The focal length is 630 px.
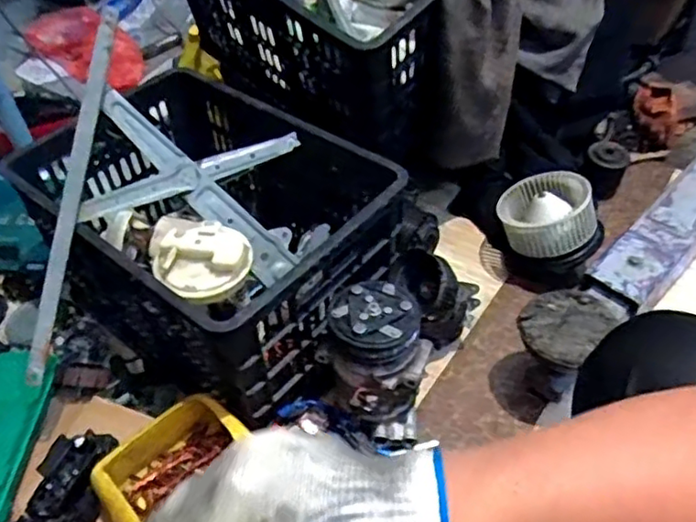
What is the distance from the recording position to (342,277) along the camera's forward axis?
32.80 inches

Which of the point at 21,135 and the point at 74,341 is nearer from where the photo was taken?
the point at 74,341

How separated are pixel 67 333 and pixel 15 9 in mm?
1232

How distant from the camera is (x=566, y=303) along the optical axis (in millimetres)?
872

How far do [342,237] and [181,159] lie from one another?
0.801 feet

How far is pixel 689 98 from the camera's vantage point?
1.461m

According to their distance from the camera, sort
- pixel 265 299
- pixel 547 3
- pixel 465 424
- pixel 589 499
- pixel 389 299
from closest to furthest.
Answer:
pixel 589 499 < pixel 265 299 < pixel 389 299 < pixel 465 424 < pixel 547 3

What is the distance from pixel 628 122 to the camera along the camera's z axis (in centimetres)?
131.6

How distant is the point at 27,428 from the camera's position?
861 mm

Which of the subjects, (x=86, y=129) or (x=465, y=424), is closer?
(x=86, y=129)

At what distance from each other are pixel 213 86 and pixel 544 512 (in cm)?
89.2

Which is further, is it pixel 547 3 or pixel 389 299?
pixel 547 3

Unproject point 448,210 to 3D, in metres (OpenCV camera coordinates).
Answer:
(0.196, -0.099, 1.241)

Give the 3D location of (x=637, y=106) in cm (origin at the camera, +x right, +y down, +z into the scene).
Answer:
(61.6, -32.8, 135.7)

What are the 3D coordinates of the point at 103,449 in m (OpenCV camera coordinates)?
(-0.318, 0.244, 0.816)

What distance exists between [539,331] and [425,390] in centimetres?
20.3

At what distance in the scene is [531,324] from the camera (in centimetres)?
84.3

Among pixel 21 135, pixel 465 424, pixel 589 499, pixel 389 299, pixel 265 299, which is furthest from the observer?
pixel 21 135

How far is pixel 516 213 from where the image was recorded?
1.041m

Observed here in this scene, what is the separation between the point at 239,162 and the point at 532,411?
54.4cm

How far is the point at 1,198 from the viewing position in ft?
3.646

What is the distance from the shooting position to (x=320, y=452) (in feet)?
0.913

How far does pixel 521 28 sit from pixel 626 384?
2.484ft
